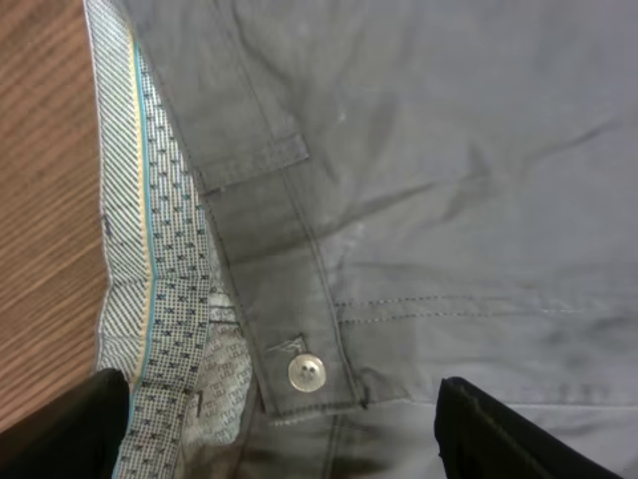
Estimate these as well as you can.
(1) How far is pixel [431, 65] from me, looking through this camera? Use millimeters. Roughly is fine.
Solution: about 194 millimeters
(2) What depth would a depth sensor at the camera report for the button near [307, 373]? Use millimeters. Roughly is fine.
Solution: about 185 millimeters
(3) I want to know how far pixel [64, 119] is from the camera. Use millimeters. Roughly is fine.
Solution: about 183 millimeters
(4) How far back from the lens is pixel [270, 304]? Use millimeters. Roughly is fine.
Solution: about 186 millimeters
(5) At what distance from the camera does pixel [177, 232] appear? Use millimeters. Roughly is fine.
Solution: about 185 millimeters
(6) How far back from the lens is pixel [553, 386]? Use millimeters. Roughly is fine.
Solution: about 191 millimeters
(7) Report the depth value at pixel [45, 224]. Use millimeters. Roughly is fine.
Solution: about 181 millimeters
